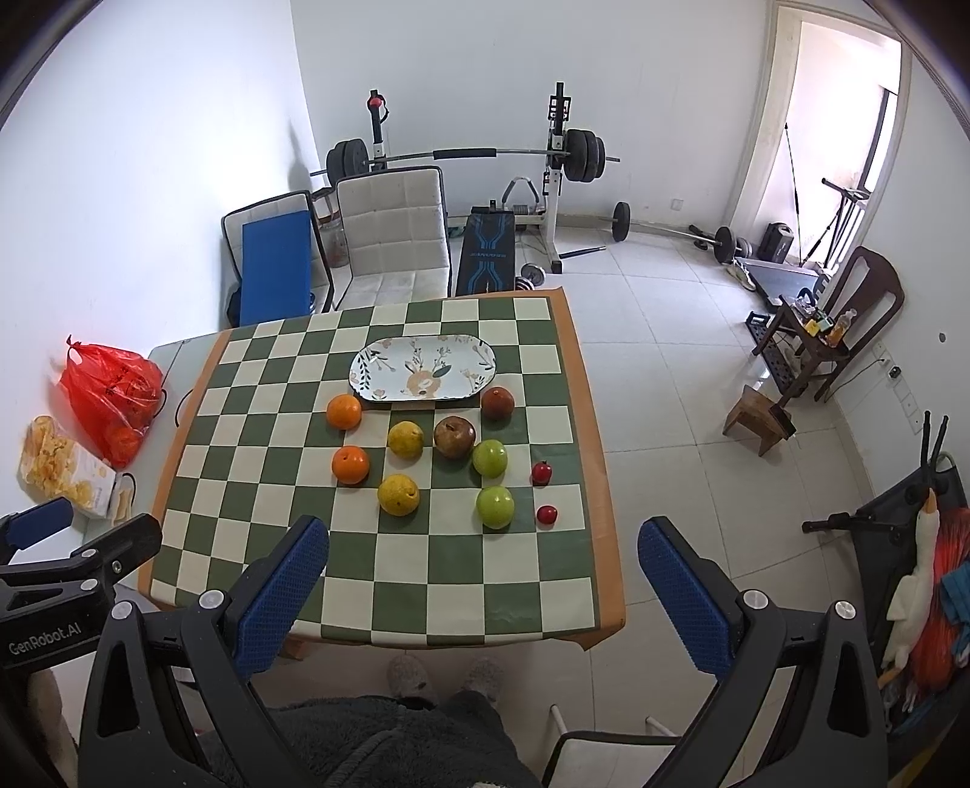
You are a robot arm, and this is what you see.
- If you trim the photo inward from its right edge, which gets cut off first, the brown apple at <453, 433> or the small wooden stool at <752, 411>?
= the small wooden stool
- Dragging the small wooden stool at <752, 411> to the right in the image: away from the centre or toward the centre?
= away from the centre
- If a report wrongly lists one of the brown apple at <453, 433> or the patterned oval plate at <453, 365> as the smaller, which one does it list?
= the patterned oval plate
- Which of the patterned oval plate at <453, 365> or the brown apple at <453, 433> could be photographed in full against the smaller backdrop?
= the brown apple
